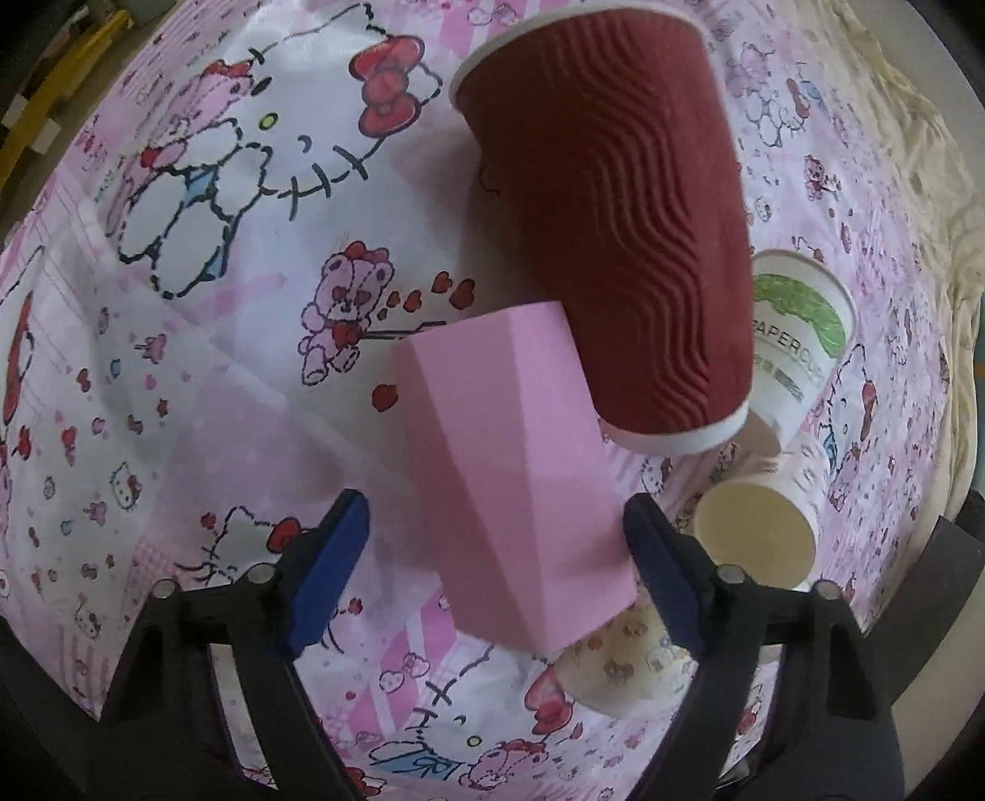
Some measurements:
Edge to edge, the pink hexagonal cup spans 0.051 metres.
